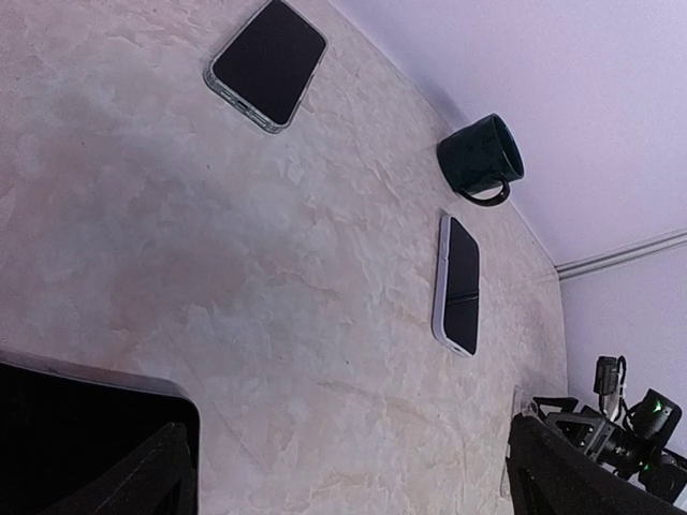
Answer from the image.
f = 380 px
* **distance from point (x=298, y=142) to the phone located at (x=87, y=430):** 9.4 inches
* **the phone located at (x=87, y=430) camera distance:** 4.9 inches
* **deeper object, point (x=486, y=477) vs point (x=569, y=82):** point (x=569, y=82)
* **point (x=659, y=187) z-depth:** 22.5 inches
* **point (x=164, y=209) to point (x=556, y=241) straight line:** 33.1 inches
* **point (x=486, y=477) distance from point (x=157, y=376):** 14.6 inches
